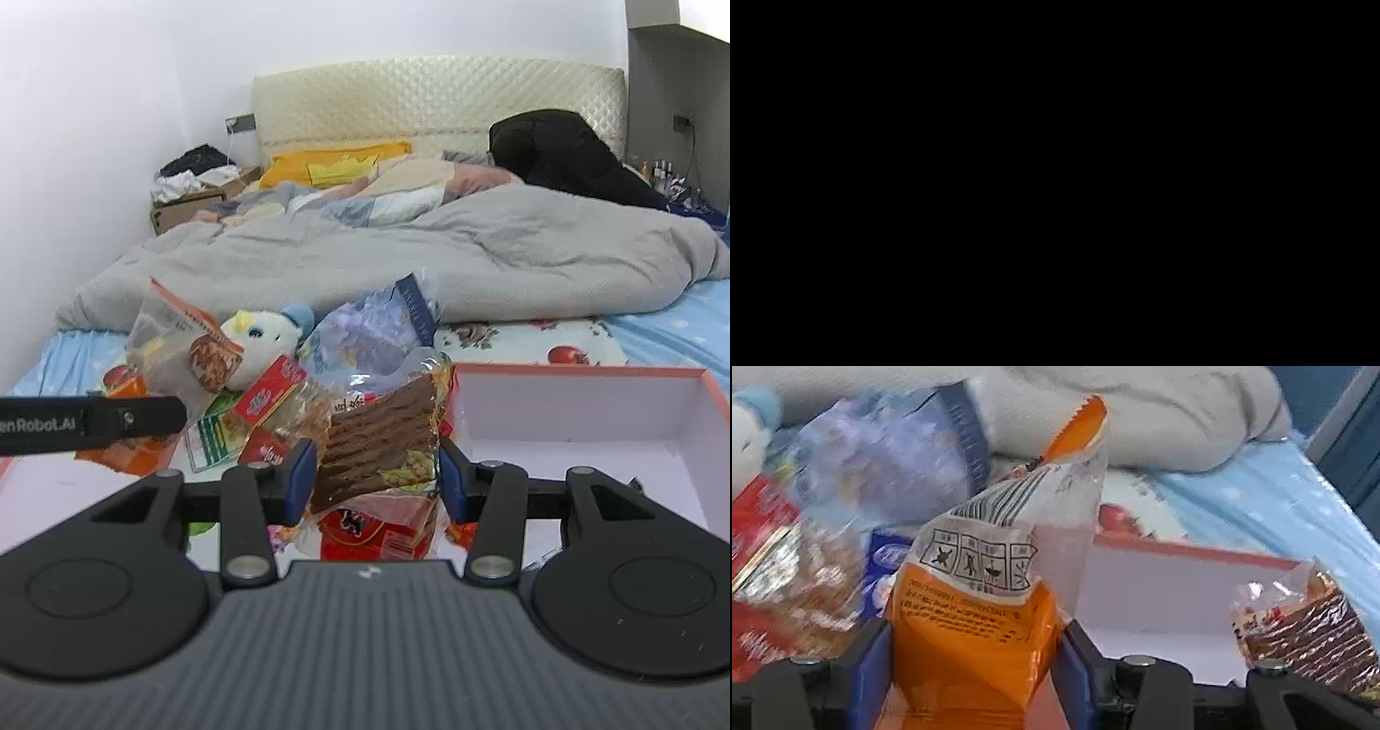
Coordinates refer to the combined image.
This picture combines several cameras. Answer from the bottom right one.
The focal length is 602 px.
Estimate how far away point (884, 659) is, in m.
0.134
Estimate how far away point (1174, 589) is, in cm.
54.5
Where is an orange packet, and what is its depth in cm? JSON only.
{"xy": [976, 631], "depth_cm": 13.8}
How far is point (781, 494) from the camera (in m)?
0.480
